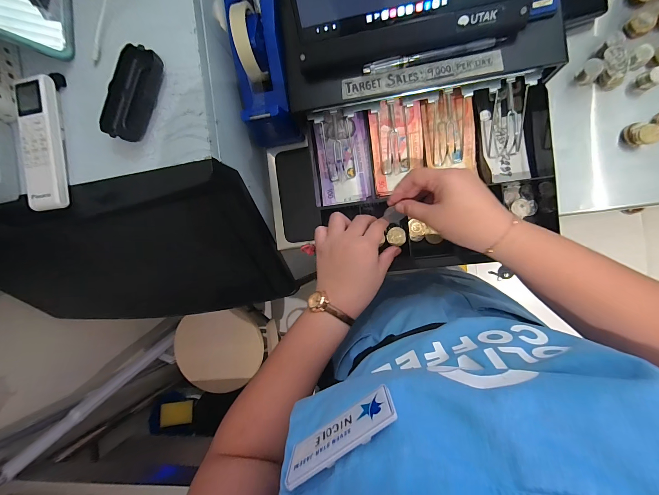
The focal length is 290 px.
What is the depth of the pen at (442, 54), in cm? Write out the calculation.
Opposite edges: (361, 69), (507, 40)
Real size across the line of sight ≈ 17.8 cm
Size in the image = √((507 − 361)² + (69 − 40)²) = 149 px
Depth = focal length × real size / size in the image = 290 × 17.8 / 149 = 34.6 cm
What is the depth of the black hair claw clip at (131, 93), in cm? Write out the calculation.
Opposite edges: (143, 46), (118, 138)
Real size across the line of sight ≈ 12.1 cm
Size in the image = √((143 − 118)² + (138 − 46)²) = 95 px
Depth = focal length × real size / size in the image = 290 × 12.1 / 95 = 36.9 cm
